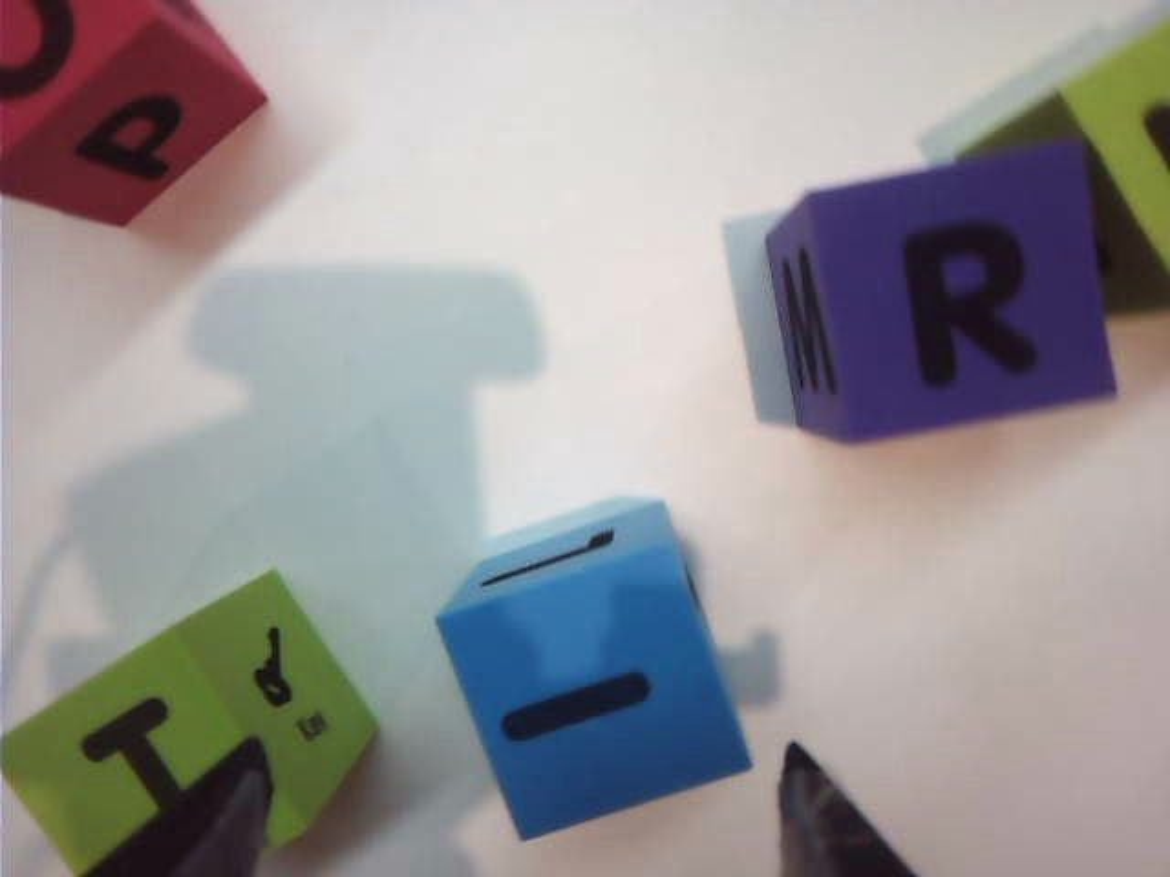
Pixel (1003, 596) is 0 millimetres above the table.
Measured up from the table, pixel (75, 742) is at 50 millimetres.
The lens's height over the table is 210 millimetres.
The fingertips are 120 millimetres off the table.
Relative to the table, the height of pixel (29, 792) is 50 millimetres.
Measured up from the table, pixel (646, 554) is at 50 millimetres.
